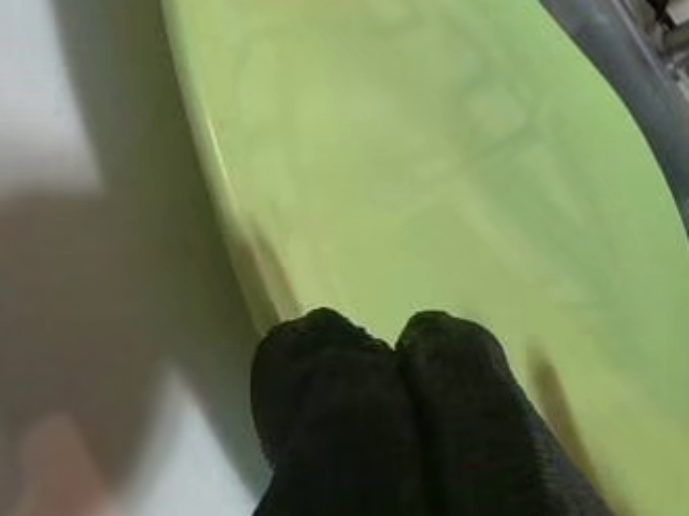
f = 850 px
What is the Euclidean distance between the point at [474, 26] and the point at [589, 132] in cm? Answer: 5.8 centimeters.
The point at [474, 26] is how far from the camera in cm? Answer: 24.0 centimeters.
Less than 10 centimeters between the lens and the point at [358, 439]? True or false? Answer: True.
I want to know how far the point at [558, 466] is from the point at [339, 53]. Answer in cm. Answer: 14.1 centimeters.
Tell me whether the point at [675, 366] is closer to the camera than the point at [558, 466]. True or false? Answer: False.
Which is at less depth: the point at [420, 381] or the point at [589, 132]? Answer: The point at [420, 381].
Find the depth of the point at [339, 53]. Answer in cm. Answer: 19.3 centimeters.
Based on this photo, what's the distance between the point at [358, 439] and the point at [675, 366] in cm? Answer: 21.9 centimeters.
